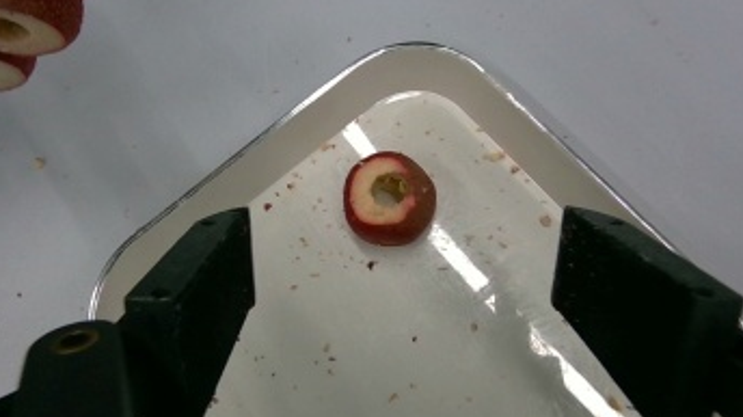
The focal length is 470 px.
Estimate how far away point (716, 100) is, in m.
0.15
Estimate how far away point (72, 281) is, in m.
0.17
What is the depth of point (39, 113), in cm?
19.4
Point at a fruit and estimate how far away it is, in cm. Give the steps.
Position in the image: (389, 189)
Opposite edges: (389, 152), (389, 245)
Span in the image = 245 - 152 = 93 px
True span: about 2.8 cm
Depth = focal length * true span / span in the image = 470 * 2.8 / 93 = 14.2 cm
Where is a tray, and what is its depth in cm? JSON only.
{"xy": [411, 359], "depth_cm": 14.3}
